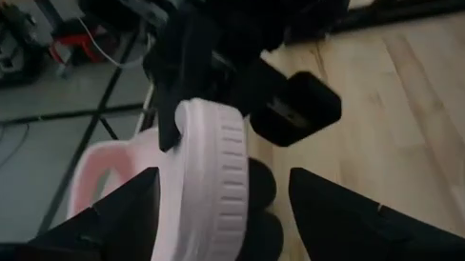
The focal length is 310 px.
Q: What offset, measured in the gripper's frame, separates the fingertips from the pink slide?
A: 0.4 inches left, 0.2 inches up and 0.2 inches forward.
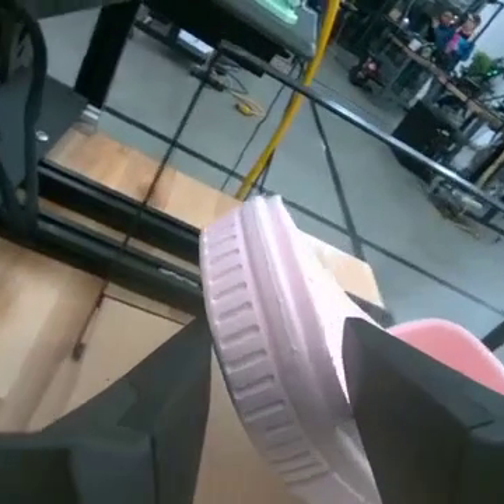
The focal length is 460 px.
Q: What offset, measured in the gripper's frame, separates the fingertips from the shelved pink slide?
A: 0.1 inches left, 0.4 inches up and 0.2 inches back.
